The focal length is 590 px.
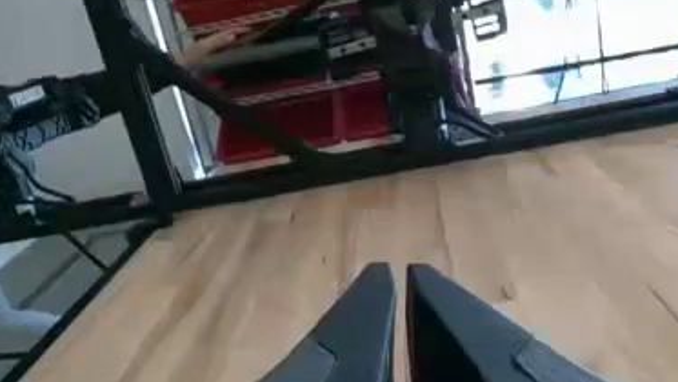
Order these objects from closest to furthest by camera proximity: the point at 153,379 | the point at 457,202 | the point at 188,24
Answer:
the point at 153,379 → the point at 457,202 → the point at 188,24

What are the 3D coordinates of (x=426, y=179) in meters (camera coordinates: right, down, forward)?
(0.098, -0.013, 0.663)

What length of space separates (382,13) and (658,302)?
0.384 meters

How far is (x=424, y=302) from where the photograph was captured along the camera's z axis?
0.087 metres

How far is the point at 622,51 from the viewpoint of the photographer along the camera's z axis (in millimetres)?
2522

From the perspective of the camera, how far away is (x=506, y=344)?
0.236 ft

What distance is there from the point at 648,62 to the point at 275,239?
247.2 cm

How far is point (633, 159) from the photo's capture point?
0.583 meters

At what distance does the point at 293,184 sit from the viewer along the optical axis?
723mm

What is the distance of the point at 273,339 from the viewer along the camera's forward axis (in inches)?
16.90

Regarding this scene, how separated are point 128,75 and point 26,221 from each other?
25.2 cm

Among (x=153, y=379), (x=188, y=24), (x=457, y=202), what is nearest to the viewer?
(x=153, y=379)

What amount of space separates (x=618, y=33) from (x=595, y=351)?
99.18 inches

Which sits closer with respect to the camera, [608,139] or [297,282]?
[297,282]

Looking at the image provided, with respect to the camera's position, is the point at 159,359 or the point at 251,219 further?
the point at 251,219

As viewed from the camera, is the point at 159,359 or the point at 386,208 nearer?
the point at 159,359

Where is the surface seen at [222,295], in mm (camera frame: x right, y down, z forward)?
(-100, 90, 510)

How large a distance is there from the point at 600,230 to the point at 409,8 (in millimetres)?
282

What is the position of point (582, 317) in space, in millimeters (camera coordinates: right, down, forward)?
(157, 81, 377)

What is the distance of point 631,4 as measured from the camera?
2.462 meters

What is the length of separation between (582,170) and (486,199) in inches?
4.18

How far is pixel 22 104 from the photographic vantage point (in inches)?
31.18

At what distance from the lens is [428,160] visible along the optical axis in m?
0.700
